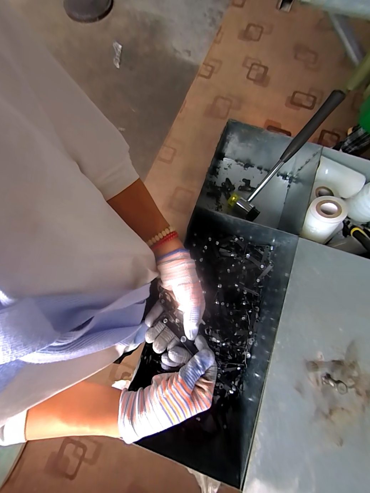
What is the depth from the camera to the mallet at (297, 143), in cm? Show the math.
Edges: (334, 90), (240, 217)
True size parallel to the image plane: about 33.6 cm
Apparent size = sqrt((334 - 240)^2 + (217 - 90)^2) = 158 px
Focal length: about 200 px
Depth = focal length * true size / apparent size = 200 * 33.6 / 158 = 42.5 cm
